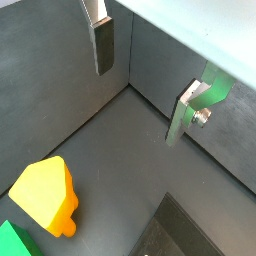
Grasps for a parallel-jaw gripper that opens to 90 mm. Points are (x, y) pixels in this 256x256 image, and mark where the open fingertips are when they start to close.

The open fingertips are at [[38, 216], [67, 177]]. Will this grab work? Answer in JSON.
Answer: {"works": false, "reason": "too_narrow"}

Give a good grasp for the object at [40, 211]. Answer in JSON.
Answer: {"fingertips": [[25, 229], [76, 166]]}

